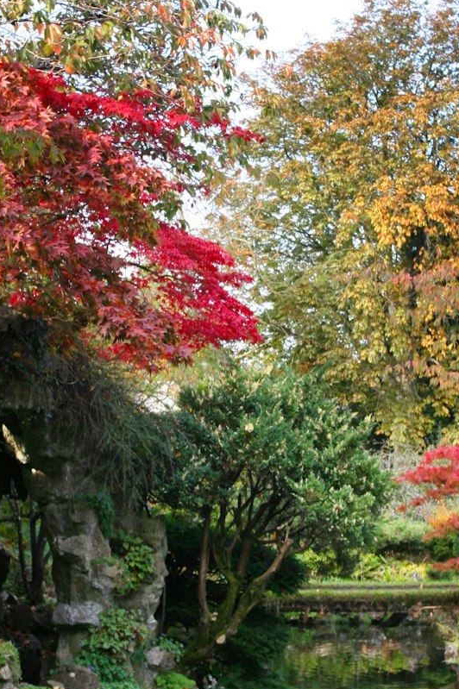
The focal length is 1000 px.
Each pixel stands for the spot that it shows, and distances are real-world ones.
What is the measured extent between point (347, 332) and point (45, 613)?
41.2 feet

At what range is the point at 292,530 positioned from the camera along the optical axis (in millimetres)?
11480

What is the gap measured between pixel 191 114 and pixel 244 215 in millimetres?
16175

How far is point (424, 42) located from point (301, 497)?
52.2 feet

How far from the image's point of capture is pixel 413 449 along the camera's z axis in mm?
21740

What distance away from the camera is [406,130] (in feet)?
74.3

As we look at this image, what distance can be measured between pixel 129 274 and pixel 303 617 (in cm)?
917

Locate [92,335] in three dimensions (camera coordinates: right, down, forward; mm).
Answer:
(-1272, -78, 9310)

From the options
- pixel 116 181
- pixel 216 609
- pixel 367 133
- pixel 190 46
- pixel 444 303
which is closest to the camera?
pixel 116 181

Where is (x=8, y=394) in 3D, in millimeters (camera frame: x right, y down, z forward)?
(-1893, 429, 8519)

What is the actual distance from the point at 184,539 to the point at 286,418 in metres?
2.05

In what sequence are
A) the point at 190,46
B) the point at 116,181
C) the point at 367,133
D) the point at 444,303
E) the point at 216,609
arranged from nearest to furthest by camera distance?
the point at 116,181
the point at 190,46
the point at 216,609
the point at 444,303
the point at 367,133

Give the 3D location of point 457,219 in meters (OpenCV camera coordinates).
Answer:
(4.88, -2.66, 21.81)

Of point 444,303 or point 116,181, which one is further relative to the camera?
point 444,303

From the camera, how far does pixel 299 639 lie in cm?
1650

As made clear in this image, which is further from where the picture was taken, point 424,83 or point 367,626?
point 424,83

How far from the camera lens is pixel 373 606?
52.4 ft

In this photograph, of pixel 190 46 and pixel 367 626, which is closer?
pixel 190 46

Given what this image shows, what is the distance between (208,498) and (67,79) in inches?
182

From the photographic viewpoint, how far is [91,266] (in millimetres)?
7674

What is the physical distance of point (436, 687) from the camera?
13595mm

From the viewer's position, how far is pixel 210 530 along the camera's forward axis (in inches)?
462

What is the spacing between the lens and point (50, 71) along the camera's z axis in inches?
337
